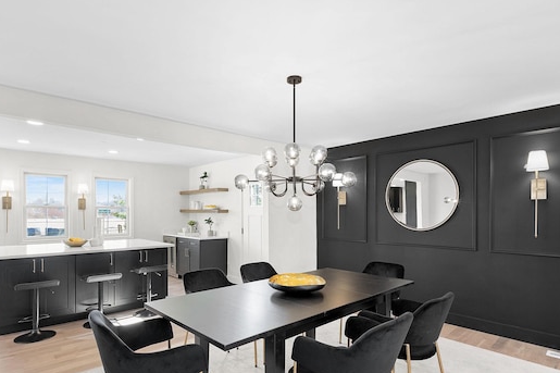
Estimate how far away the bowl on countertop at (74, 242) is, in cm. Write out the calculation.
Opposite edges: (63, 241), (87, 241)
Actual size ≈ 31.2 cm
Size in pixels = 87 − 63 = 24 px
Focal length ≈ 340 px
Distance from the camera = focal length × actual size ÷ size in pixels = 340 × 31.2 ÷ 24 = 442.0 cm
